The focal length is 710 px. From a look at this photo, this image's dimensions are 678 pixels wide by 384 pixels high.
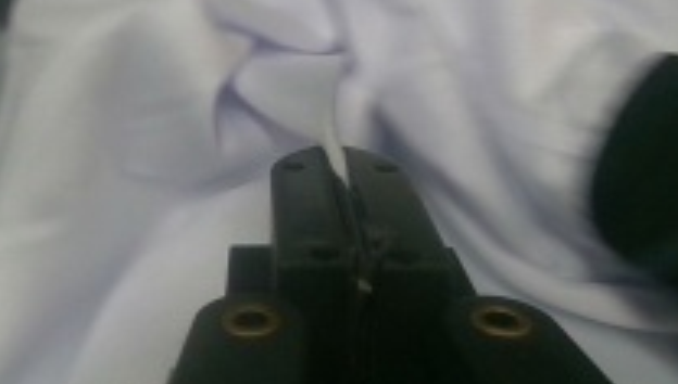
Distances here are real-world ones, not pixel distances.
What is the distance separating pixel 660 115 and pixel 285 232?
0.092 m

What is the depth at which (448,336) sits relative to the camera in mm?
75

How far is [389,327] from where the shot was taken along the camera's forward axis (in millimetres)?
81

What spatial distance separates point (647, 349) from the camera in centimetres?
17.2

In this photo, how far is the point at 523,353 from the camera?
0.234 feet

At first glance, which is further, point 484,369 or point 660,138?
point 660,138

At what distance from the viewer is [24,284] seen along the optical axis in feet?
0.392

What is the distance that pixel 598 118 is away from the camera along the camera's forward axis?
0.502 feet

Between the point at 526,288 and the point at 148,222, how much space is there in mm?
91

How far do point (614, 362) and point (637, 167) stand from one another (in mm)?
51

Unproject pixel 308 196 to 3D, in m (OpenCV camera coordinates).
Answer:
(-0.004, 0.001, 0.096)

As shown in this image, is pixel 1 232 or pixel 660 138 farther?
pixel 660 138

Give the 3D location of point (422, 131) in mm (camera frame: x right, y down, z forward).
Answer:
(18, -14, 163)

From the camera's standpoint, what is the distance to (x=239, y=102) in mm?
151

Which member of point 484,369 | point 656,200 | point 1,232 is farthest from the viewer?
point 656,200

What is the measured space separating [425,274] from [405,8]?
3.68 inches

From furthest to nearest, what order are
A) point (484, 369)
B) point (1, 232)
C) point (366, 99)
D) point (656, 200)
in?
1. point (366, 99)
2. point (656, 200)
3. point (1, 232)
4. point (484, 369)

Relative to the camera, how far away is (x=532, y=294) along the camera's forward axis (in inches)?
6.89

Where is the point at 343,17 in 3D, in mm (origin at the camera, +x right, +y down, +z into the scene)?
(1, -40, 162)

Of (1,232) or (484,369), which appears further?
(1,232)

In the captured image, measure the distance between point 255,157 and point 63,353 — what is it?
0.056 metres

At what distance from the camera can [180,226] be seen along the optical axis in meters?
0.149

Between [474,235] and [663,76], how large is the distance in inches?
2.12
